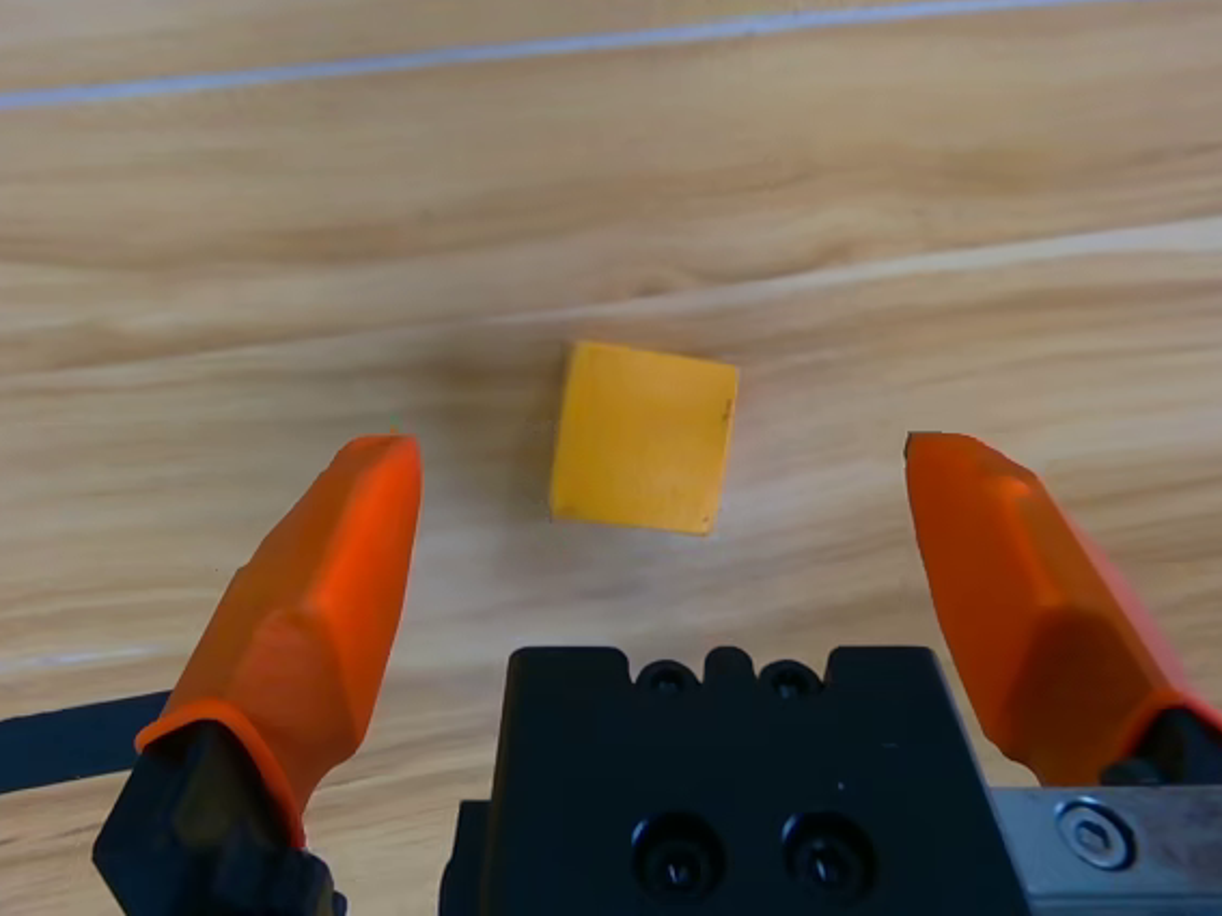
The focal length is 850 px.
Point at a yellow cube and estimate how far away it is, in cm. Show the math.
Pixel: (647, 414)
Edge pixels: (630, 525), (656, 354)
Size in pixels = √((656 - 630)² + (525 - 354)²) = 173 px
Physical size ≈ 3.9 cm
Depth = focal length · physical size / size in pixels = 850 · 3.9 / 173 = 19.2 cm
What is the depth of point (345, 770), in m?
0.232
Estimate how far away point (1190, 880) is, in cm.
6.9
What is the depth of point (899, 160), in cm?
23.0
